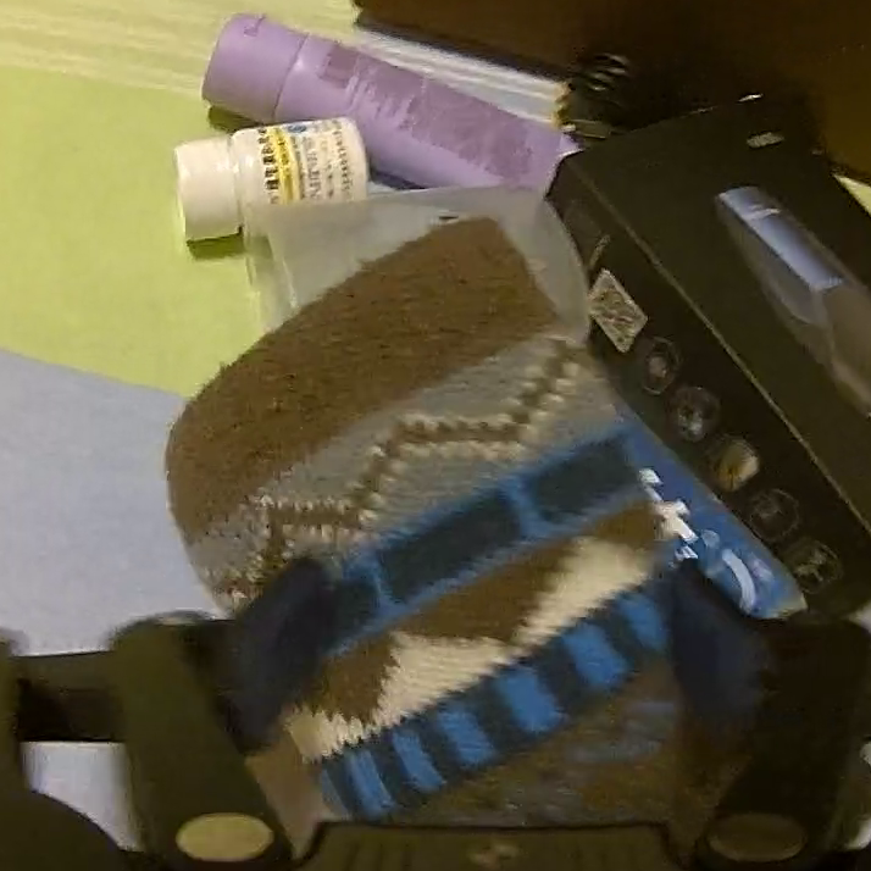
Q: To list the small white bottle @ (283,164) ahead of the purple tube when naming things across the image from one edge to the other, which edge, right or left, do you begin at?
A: left
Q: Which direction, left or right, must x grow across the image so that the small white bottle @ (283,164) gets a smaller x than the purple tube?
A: right
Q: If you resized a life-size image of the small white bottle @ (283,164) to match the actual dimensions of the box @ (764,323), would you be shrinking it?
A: no
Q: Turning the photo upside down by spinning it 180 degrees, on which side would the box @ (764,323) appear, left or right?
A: left
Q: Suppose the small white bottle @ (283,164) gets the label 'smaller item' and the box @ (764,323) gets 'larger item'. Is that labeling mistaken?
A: no
